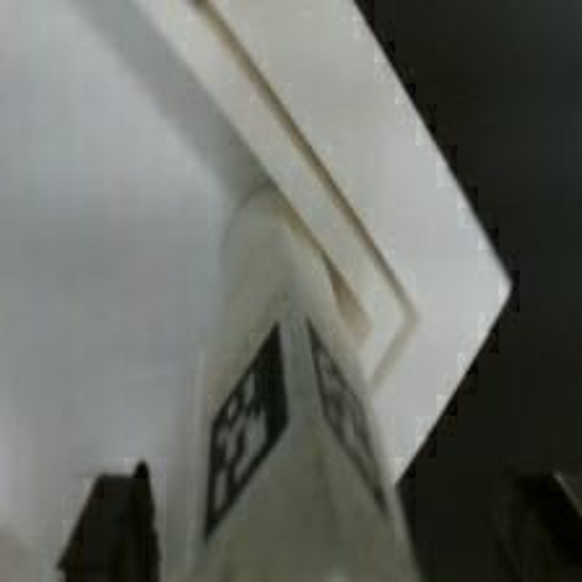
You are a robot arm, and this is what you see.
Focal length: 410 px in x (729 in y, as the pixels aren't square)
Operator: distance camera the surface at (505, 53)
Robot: 13.1 centimetres.
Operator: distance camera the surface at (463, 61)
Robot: 13.0 centimetres.
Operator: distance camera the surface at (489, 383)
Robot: 16.4 centimetres.
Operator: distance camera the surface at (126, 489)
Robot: 7.8 centimetres.
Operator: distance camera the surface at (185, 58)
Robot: 9.1 centimetres.
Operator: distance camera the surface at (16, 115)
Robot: 11.1 centimetres.
